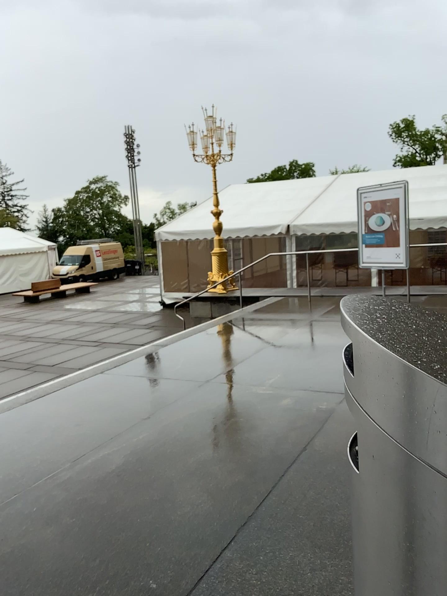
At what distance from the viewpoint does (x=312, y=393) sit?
167 inches

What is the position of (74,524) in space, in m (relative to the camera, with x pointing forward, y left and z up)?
(2.56, 0.77, -1.17)

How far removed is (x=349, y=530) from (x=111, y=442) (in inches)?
71.9

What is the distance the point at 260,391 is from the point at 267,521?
1.90 m

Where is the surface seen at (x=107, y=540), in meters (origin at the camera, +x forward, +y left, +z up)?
(2.41, 0.57, -1.18)

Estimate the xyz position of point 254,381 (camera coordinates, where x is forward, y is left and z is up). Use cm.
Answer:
(460, -27, -79)

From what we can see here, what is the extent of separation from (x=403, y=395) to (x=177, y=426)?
10.3 feet

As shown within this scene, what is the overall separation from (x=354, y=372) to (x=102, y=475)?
2.56 metres

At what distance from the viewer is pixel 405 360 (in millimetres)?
776

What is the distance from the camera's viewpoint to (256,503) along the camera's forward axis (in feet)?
8.64

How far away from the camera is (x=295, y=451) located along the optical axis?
318 centimetres

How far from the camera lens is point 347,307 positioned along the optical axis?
100cm

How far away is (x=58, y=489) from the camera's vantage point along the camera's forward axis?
2920 millimetres

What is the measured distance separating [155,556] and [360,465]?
1645 millimetres

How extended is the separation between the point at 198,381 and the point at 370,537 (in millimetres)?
3901

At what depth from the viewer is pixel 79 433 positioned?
12.1ft

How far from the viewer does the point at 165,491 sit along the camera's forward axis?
111 inches

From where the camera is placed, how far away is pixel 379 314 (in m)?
0.99
